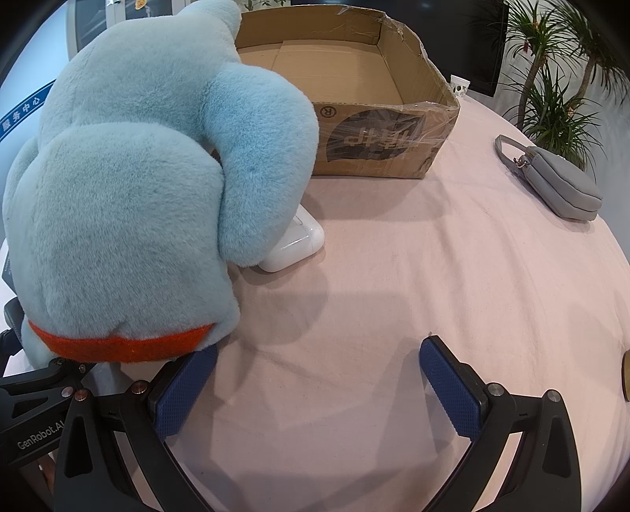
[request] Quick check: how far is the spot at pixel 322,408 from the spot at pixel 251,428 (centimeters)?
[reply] 3.5
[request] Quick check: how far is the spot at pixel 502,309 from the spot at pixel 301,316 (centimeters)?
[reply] 13.1
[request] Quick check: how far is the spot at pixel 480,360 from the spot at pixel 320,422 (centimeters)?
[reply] 9.5
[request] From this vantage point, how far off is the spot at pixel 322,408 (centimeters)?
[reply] 10.1
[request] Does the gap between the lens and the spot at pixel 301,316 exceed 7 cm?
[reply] yes
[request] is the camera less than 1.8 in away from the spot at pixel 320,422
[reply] no
